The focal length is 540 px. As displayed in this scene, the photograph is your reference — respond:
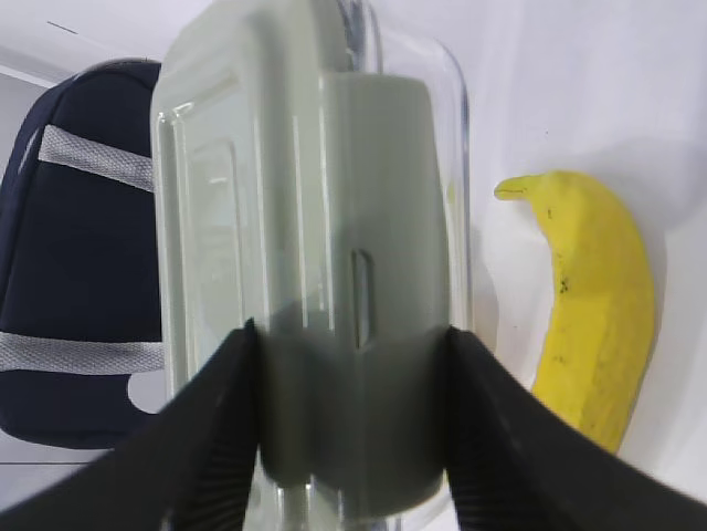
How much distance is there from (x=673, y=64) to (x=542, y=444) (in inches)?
9.57

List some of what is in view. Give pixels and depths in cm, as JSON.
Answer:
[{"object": "banana", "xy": [591, 321], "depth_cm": 21.5}]

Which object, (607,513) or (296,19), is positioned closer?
(607,513)

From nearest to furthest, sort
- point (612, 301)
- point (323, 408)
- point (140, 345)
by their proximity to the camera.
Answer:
point (323, 408), point (612, 301), point (140, 345)

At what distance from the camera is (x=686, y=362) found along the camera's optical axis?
21.9 centimetres

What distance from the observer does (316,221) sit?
4.07 inches

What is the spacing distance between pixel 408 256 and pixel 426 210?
0.033ft

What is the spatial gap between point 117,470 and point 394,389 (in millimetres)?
50

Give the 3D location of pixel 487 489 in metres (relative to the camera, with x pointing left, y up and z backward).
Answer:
(-0.019, -0.036, -0.080)

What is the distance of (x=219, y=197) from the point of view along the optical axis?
0.139 metres

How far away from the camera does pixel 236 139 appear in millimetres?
126

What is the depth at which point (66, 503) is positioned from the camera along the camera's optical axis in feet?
0.198

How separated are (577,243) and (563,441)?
0.169 metres

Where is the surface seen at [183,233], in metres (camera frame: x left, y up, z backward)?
(0.052, 0.003, -0.164)

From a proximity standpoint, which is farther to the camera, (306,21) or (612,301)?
(612,301)

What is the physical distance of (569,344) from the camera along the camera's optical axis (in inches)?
8.62

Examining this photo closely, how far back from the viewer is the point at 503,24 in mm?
348

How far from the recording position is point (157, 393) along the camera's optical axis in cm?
32.7
